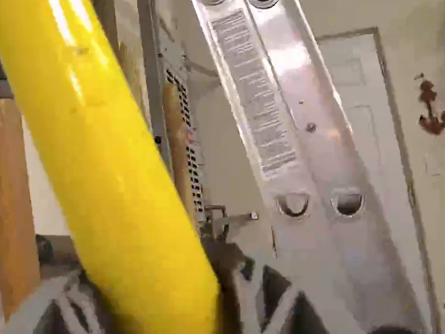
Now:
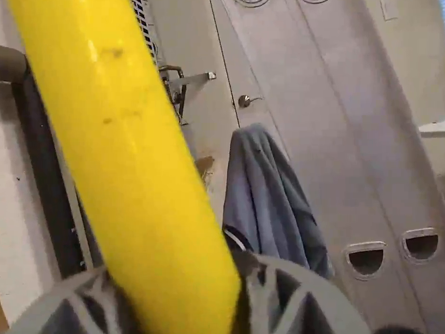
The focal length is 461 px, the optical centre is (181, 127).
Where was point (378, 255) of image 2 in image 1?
out of view
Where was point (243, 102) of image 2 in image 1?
hidden
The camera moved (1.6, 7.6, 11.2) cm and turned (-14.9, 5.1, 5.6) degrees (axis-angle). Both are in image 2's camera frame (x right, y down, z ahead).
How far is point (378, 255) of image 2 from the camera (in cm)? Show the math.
Match in image 1: out of view, so can't triangulate
Depth by eye ~ 46.7 cm
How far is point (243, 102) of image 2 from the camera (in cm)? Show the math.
Match in image 1: hidden, so can't triangulate
Depth by eye ~ 288.6 cm
